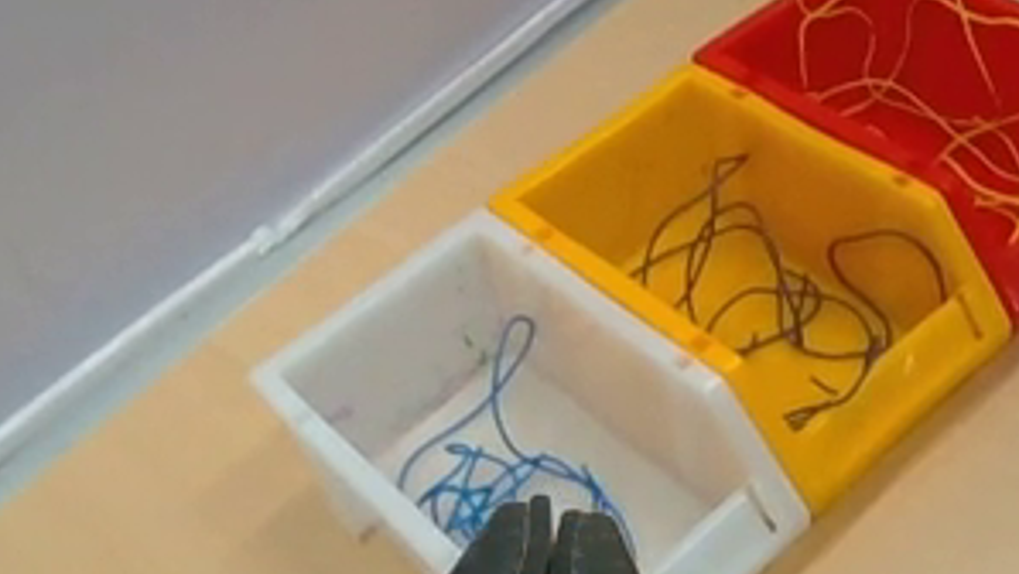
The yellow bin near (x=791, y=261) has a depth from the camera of 60.1 cm.
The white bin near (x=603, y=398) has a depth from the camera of 55.1 cm.
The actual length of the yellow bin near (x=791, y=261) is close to 18.0 cm.
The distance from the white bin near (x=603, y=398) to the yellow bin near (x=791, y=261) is 11.5 cm.
